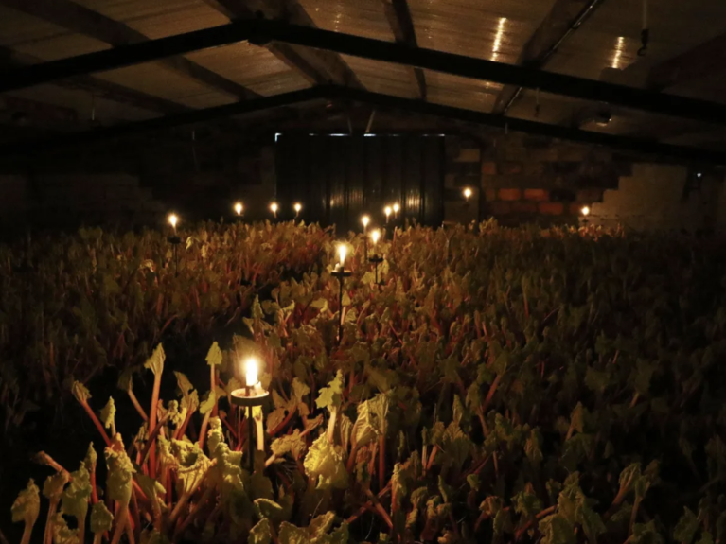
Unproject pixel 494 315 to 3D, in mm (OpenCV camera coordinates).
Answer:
(689, 228, 3699)

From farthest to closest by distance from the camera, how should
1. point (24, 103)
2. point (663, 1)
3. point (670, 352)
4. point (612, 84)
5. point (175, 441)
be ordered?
point (24, 103) > point (612, 84) > point (663, 1) > point (670, 352) > point (175, 441)

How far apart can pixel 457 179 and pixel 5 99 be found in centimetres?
722

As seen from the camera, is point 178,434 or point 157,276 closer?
point 178,434

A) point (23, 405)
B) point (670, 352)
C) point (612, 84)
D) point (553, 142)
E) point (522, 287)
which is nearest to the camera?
point (23, 405)

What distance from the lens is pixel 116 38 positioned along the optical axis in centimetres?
561

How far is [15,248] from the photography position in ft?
21.4

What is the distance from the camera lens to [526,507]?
1.71 metres

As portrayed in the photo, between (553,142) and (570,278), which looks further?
(553,142)

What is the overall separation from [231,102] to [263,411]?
860 centimetres

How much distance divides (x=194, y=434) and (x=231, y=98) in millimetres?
8502

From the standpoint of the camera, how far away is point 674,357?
3.00 metres

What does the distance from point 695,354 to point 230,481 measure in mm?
2065

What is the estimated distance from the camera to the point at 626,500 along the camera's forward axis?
2.02 m

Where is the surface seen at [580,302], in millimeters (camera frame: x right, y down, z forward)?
(1367, 190, 4450)

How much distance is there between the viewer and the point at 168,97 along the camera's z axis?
30.1 feet

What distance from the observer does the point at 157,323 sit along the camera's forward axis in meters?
3.89

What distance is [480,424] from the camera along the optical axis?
2704 mm

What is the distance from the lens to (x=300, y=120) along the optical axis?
40.2ft

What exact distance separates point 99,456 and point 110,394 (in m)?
0.64

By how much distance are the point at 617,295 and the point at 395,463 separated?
9.98 ft

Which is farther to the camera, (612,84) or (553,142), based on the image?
(553,142)

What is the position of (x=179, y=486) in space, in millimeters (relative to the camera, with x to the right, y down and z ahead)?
(-513, 600, 1941)
